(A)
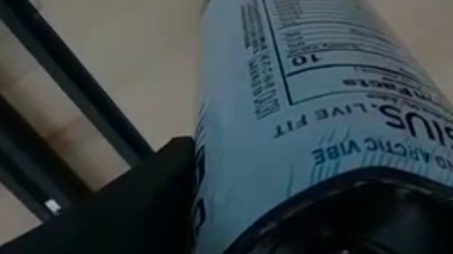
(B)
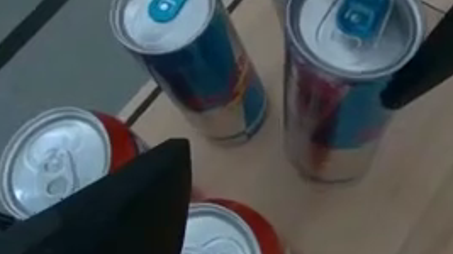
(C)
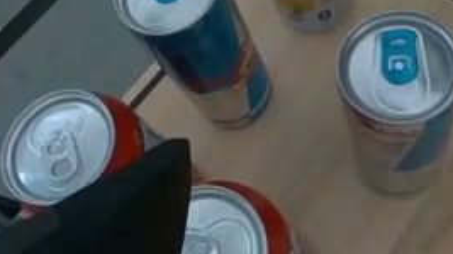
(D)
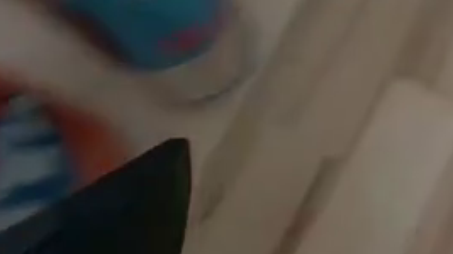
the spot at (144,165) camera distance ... 9 cm
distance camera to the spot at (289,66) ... 28 cm
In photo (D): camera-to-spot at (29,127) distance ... 16 cm
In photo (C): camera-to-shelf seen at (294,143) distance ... 36 cm
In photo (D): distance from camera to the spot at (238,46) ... 23 cm
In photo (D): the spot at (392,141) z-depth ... 27 cm
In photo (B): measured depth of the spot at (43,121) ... 27 cm
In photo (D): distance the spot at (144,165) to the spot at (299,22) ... 21 cm
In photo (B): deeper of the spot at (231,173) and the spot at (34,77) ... the spot at (34,77)
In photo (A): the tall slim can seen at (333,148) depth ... 8 cm
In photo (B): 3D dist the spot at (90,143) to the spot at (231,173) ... 13 cm
